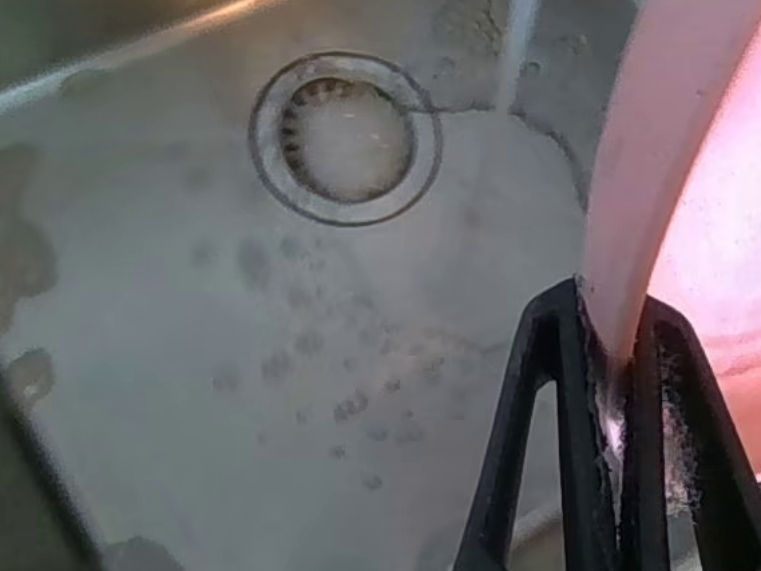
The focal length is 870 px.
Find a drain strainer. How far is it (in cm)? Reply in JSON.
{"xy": [343, 115], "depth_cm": 55.1}
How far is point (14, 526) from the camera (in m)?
0.387
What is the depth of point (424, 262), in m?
0.542
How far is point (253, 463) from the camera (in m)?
0.489
